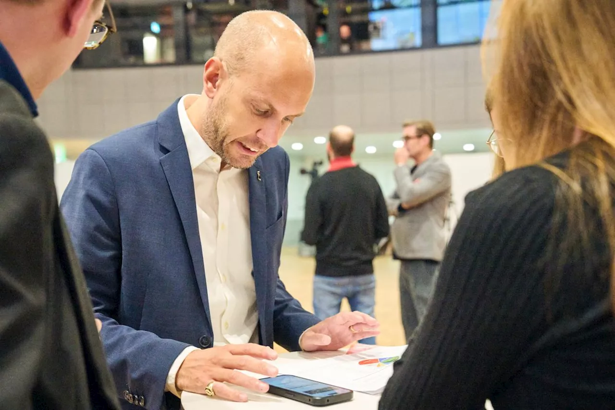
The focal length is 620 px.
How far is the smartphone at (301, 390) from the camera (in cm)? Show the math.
Edge pixels: (260, 378), (348, 401)
True span parallel to the image plane ≈ 21.0 cm
Apparent span = √((348 - 260)² + (401 - 378)²) = 91 px
Depth = focal length × true span / apparent span = 620 × 21.0 / 91 = 143.1 cm
